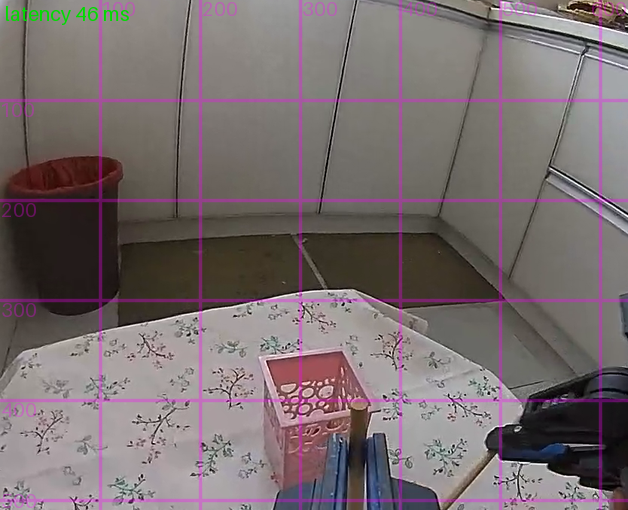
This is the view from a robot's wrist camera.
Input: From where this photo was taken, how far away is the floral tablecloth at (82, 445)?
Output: approx. 37.1cm
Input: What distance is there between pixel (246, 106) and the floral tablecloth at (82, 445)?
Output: approx. 92.7cm
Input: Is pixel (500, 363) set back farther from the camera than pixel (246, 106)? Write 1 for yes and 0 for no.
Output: 0
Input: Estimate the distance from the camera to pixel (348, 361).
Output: approx. 37.0cm
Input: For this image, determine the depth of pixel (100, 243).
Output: approx. 92.4cm
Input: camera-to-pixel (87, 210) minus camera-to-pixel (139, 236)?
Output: approx. -36.6cm
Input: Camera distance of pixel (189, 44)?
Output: approx. 99.8cm
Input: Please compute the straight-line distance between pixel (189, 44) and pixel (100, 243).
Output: approx. 49.8cm
